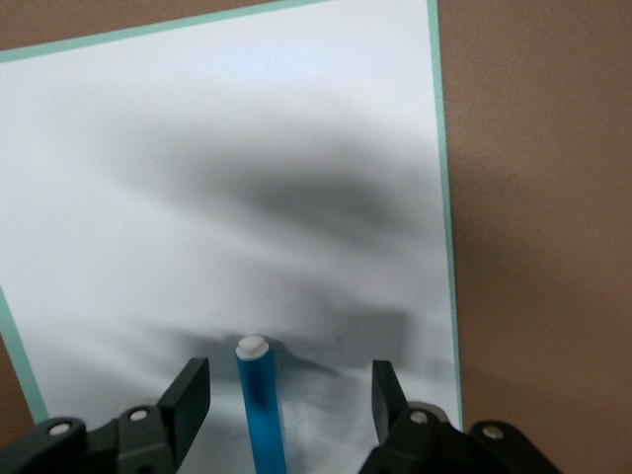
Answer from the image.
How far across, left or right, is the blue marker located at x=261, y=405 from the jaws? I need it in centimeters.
The side offset from the fingertips to the blue marker located at x=261, y=405 works out to 1.6 cm left.

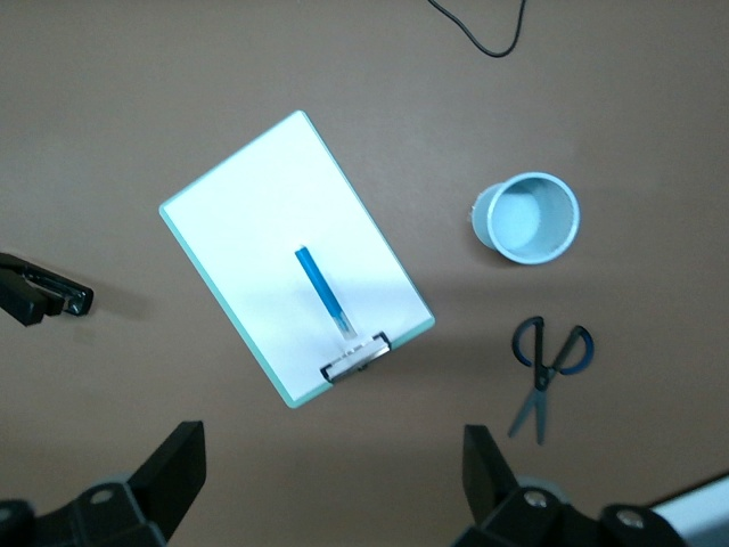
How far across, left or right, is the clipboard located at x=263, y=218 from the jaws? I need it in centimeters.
The side offset from the fingertips to the clipboard located at x=263, y=218 works out to 11.4 cm left.

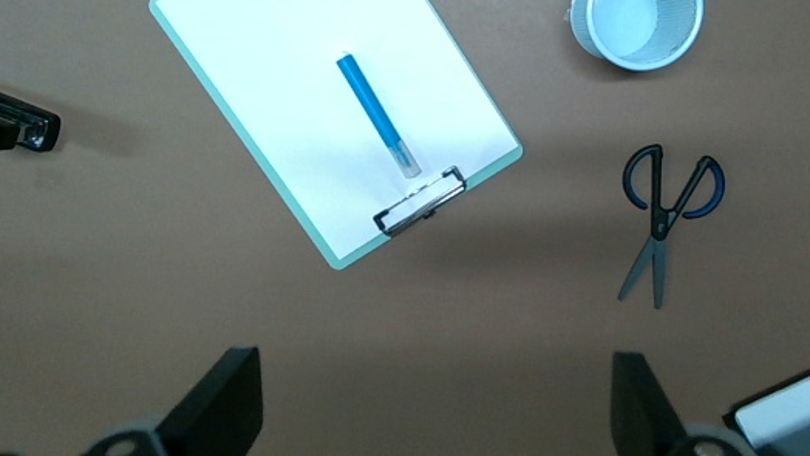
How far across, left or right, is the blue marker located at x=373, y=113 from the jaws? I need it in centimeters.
The side offset from the fingertips to the blue marker located at x=373, y=113 works out to 8.5 cm left.

